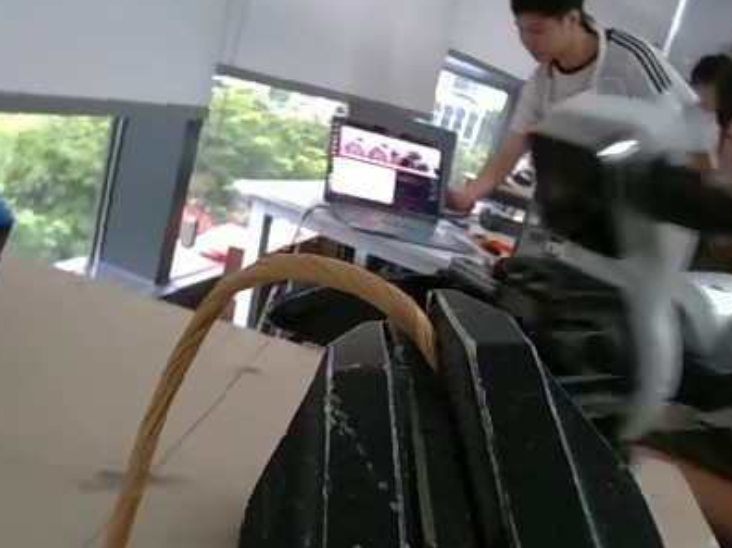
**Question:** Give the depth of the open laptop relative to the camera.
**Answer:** Roughly 1660 millimeters from the viewpoint.

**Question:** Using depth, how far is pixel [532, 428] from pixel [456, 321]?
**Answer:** Estimated: 18 millimeters.

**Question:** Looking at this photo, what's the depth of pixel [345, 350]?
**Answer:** I'd say 79 millimeters.

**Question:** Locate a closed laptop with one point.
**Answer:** I'd need a view that shows the closed laptop, and this one doesn't.

